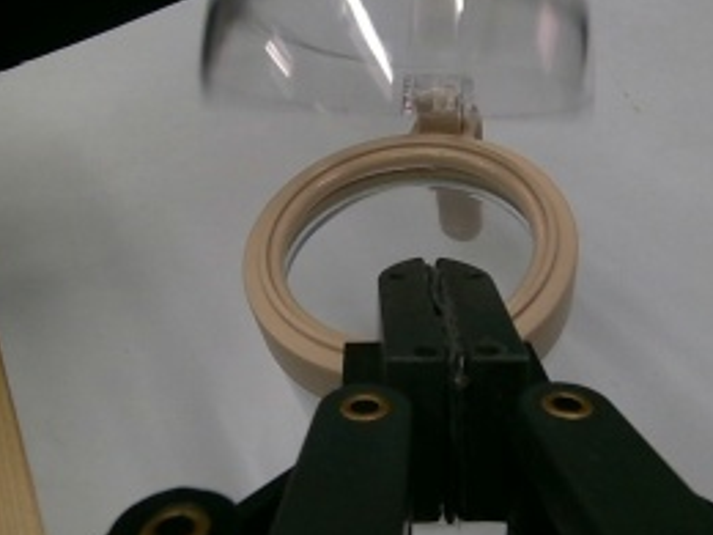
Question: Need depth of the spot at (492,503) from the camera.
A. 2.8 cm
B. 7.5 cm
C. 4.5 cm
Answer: B

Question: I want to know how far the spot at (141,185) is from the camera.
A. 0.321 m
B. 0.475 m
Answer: A

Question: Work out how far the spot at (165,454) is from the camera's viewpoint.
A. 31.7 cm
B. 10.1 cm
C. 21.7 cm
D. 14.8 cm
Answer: C

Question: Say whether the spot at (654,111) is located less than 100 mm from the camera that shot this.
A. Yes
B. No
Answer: B

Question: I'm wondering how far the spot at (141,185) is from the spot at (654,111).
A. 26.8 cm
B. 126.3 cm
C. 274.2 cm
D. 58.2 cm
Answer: A

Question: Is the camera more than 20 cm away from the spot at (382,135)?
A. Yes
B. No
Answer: A

